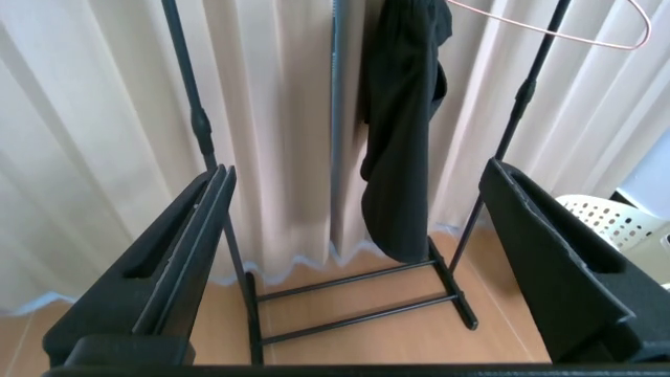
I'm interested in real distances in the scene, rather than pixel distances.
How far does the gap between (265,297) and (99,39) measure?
96.9cm

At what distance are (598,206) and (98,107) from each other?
1.637 meters

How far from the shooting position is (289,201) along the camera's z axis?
1145 mm

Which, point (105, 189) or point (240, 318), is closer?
point (105, 189)

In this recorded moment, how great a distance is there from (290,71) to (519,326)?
1.190m

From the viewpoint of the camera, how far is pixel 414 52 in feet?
1.921

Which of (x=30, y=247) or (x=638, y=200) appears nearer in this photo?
(x=30, y=247)

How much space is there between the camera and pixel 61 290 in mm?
1212

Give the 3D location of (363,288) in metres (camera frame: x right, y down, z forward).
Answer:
(0.126, 0.395, 1.355)

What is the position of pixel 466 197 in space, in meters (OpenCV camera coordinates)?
(0.522, 0.033, 1.326)

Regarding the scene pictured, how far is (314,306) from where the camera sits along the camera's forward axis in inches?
51.17

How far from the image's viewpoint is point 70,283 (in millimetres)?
1216

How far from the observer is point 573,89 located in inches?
40.52

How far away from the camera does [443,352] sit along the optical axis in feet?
3.825

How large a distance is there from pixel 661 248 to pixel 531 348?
562 millimetres

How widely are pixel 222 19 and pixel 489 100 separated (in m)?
0.773

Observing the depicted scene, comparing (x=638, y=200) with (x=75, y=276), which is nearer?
(x=75, y=276)

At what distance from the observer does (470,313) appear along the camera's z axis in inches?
48.72

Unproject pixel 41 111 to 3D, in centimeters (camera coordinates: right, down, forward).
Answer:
(-70.5, -18.7, 82.2)

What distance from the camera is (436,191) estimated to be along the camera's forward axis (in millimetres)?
1253

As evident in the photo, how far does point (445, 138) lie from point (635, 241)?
0.819m
